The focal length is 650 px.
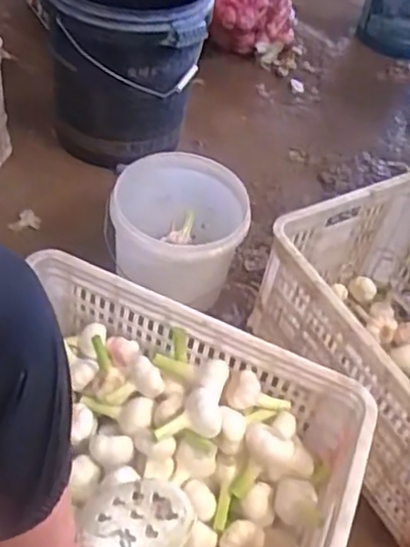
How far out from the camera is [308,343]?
112.9 centimetres

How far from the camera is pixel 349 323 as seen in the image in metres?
0.98

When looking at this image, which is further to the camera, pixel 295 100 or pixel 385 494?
pixel 295 100

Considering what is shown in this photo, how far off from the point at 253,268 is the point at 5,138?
659 millimetres

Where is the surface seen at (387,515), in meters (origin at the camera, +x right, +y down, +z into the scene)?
(0.288, 0.381, 1.076)

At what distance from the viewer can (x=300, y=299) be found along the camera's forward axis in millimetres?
1090

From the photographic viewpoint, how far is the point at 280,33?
6.640ft

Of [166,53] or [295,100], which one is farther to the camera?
[295,100]

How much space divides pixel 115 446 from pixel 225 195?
577 millimetres

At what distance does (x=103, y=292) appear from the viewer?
38.69 inches

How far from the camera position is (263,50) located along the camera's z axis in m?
2.03

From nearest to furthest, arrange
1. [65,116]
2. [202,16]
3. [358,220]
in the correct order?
[358,220] → [202,16] → [65,116]

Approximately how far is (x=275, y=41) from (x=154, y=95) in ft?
2.60

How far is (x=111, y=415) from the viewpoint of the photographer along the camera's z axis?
960 millimetres

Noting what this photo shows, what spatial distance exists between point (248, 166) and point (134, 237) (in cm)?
69.0

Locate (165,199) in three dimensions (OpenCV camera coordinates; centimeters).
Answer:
(-8.4, -15.5, 136.1)

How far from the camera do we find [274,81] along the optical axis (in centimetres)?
196.7

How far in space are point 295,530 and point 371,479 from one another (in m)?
0.21

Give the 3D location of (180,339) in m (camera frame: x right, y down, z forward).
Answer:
(-0.038, 0.098, 0.983)

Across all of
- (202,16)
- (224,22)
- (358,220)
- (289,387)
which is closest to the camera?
(289,387)

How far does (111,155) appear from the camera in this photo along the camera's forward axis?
5.045 ft

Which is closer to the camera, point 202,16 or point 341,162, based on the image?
point 202,16

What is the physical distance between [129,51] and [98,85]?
125 millimetres
